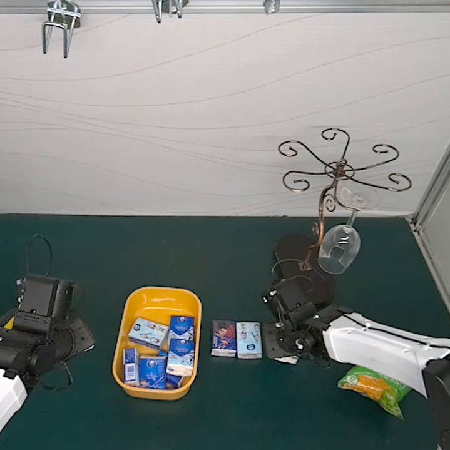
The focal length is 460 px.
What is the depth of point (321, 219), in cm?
99.1
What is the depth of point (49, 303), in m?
0.592
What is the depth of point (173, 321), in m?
1.010
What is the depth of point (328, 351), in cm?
67.2
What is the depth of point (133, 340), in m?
0.984
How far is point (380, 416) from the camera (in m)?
0.875
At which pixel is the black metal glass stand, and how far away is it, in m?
(296, 258), 1.115 m
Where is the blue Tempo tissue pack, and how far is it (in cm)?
(151, 370), 89.4 cm
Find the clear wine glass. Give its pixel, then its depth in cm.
(339, 249), 90.7 cm
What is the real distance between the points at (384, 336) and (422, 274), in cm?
63.5
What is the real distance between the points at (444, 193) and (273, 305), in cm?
70.0
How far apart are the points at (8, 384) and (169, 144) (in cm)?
74.7
